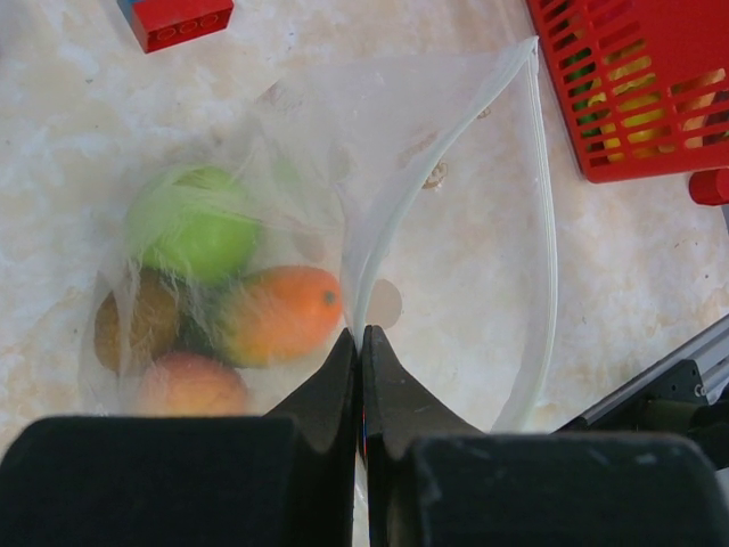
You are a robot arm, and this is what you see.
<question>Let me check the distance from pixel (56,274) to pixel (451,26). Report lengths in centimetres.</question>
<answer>38.7 centimetres.</answer>
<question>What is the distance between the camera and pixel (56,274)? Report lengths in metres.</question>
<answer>0.310 metres.</answer>
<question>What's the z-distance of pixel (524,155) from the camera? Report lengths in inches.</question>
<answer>19.0 inches.</answer>
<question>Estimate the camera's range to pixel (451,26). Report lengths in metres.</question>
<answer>0.454 metres.</answer>
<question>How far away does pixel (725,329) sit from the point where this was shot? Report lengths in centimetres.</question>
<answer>60.3 centimetres.</answer>
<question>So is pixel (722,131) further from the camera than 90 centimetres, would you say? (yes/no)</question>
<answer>No.</answer>
